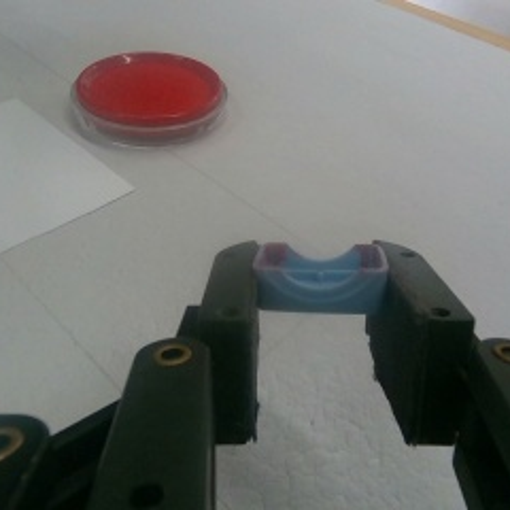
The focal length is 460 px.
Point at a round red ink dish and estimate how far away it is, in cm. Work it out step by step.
Position in the image: (147, 94)
Opposite edges: (73, 98), (224, 98)
Apparent span = 224 - 73 = 151 px
Physical span: about 7.5 cm
Distance = focal length * physical span / apparent span = 460 * 7.5 / 151 = 22.8 cm
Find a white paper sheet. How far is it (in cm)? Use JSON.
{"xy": [22, 179], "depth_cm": 20.2}
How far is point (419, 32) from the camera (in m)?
0.38
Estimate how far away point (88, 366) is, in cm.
14.5
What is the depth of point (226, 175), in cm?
21.9
